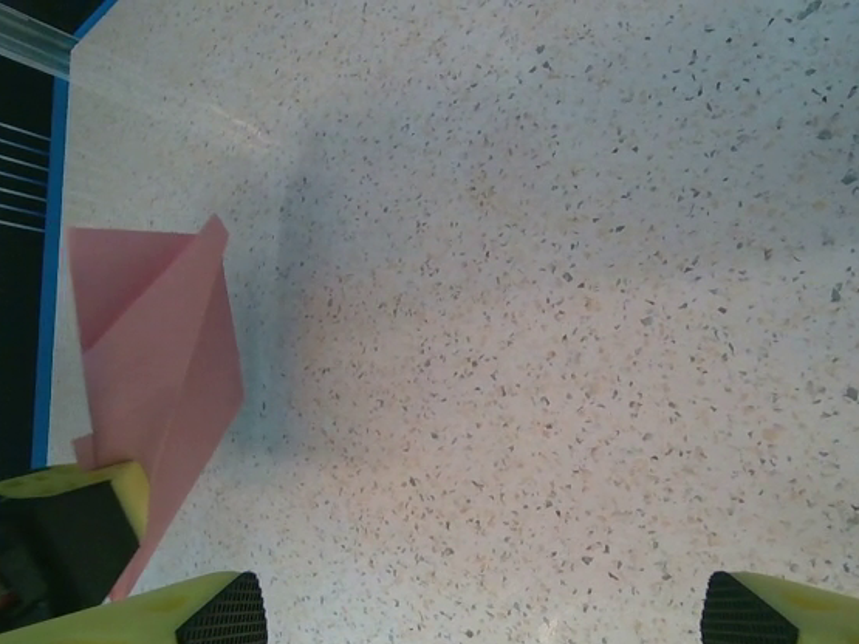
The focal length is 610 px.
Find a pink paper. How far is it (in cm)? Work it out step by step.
Pixel: (150, 293)
Endpoints: (142, 233), (168, 527)
Span in pixels = √((168 - 142)² + (527 - 233)²) = 295 px
Actual span ≈ 15.0 cm
Distance from the camera = focal length × actual span / span in pixels = 610 × 15.0 / 295 = 31.0 cm
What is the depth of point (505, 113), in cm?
27.7
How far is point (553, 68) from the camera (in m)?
0.262
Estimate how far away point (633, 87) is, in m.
0.238
